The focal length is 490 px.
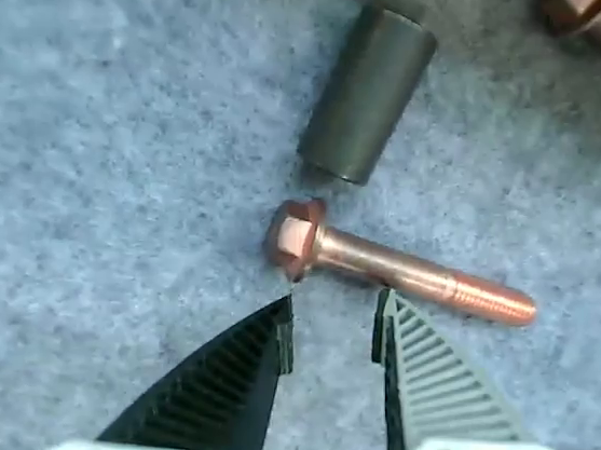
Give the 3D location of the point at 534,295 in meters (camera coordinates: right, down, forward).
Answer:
(0.063, 0.019, 0.129)

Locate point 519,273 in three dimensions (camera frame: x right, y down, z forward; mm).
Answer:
(58, 13, 127)

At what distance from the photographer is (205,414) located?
0.086 m

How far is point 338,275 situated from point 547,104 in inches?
2.56

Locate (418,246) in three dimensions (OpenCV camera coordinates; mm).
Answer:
(30, 6, 123)

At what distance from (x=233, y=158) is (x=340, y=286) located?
4.2 centimetres

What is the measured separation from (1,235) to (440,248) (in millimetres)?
105

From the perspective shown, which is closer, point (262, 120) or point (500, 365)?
point (262, 120)

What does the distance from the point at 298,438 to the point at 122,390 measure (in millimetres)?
50

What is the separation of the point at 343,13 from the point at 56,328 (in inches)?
3.96

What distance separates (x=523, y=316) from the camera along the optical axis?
0.123 m

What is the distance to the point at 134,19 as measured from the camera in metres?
0.104

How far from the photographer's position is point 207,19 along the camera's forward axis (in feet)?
0.345

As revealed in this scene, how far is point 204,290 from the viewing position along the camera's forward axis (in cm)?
12.2

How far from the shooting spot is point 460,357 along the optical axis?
9.8cm

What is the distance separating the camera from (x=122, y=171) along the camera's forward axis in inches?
4.43

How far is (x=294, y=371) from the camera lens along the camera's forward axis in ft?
0.428

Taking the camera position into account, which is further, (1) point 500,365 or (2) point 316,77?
(1) point 500,365

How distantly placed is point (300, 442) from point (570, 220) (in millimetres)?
95

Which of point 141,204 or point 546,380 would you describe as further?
point 546,380

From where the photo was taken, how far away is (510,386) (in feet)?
0.451
